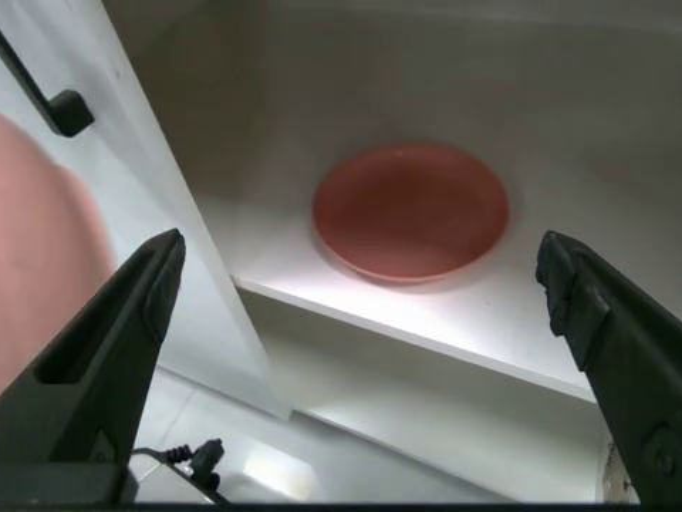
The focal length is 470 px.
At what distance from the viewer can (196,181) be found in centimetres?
44.4

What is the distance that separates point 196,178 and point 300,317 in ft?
0.904

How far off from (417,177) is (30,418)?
0.357m

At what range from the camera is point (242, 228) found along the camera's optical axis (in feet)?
1.311

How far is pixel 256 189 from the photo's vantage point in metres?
0.424

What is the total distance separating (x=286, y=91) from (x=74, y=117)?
0.284m

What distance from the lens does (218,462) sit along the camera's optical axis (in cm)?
65.0

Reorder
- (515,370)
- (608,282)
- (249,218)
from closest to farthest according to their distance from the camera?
(608,282), (515,370), (249,218)

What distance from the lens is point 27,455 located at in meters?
0.061

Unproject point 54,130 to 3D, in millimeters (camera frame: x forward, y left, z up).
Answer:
(251, 158, 70)

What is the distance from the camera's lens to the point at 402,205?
37.7cm

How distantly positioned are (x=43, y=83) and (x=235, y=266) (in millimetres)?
182

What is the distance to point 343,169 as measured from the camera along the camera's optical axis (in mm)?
408

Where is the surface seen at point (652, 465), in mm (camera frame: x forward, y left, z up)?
(80, -54, -36)

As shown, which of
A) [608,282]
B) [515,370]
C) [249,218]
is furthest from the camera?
[249,218]

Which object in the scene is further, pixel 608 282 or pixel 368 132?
pixel 368 132

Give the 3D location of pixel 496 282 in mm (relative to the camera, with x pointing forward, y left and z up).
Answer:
(333, -112, -19)

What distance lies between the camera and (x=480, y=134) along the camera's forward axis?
427mm

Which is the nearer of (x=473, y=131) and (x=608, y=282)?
(x=608, y=282)

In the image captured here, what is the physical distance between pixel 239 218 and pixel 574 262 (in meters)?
0.335

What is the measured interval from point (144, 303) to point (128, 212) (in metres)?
0.267

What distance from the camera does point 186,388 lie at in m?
0.738

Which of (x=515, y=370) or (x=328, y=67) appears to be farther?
(x=328, y=67)
